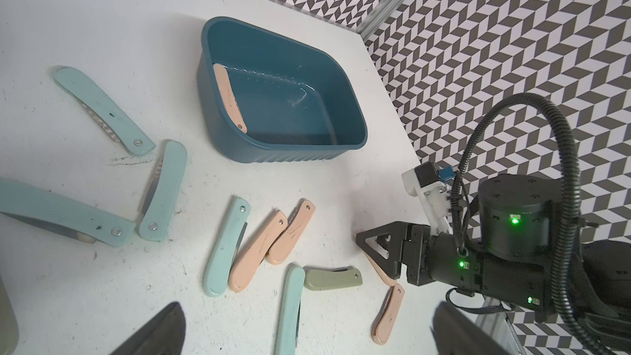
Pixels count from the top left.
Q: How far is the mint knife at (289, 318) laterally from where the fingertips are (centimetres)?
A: left by 1.0
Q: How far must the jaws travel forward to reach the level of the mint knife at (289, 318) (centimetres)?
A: 11.3
